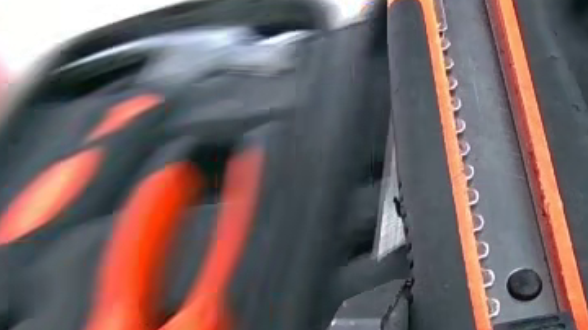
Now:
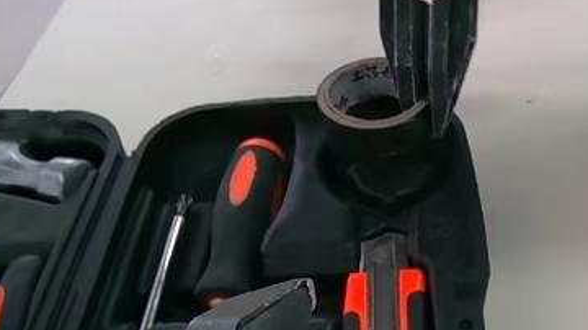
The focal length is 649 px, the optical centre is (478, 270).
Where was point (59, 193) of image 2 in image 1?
[290, 65]
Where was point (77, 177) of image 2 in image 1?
[305, 49]
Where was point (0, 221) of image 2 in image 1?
[238, 95]
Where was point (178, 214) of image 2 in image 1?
hidden
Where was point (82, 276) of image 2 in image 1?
[331, 135]
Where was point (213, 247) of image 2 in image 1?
hidden
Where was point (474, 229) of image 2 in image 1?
out of view
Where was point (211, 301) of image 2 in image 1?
hidden
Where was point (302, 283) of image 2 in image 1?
on the gripper
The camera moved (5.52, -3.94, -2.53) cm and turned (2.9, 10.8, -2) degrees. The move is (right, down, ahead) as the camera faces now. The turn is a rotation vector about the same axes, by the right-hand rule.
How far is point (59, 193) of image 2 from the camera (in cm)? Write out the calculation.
Same point in image 1: (290, 65)
Lens distortion: too large to triangulate
Depth by eye ≈ 26.4 cm
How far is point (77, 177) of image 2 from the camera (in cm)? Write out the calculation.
Same point in image 1: (305, 49)
Lens distortion: too large to triangulate
Depth by eye ≈ 26.7 cm
